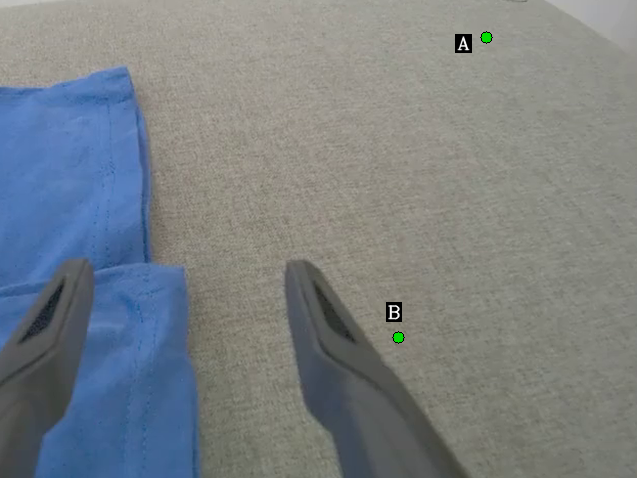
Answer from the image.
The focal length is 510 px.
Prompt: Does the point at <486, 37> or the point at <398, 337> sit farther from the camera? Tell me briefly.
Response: The point at <486, 37>.

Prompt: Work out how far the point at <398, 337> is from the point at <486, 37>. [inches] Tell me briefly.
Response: Roughly 9.4 in in a straight line.

